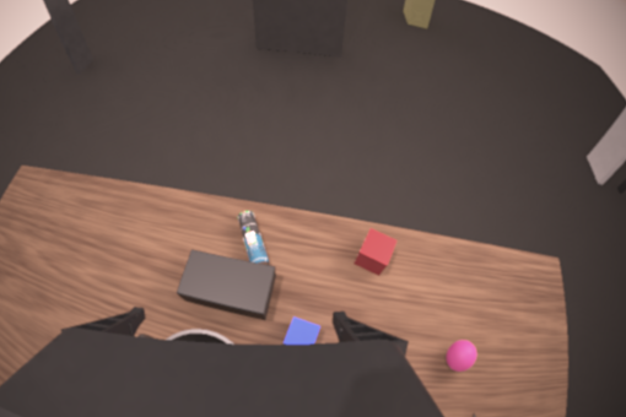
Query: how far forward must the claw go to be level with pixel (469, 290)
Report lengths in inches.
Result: 6.3 in
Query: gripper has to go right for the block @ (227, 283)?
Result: no
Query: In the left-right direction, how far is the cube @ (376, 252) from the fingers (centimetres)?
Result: 13.5 cm to the right
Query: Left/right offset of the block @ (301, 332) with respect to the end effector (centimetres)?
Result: 4.9 cm to the right
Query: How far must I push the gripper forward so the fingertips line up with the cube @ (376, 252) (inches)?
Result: 6.5 in
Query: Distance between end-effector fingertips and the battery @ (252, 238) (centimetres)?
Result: 19.7 cm
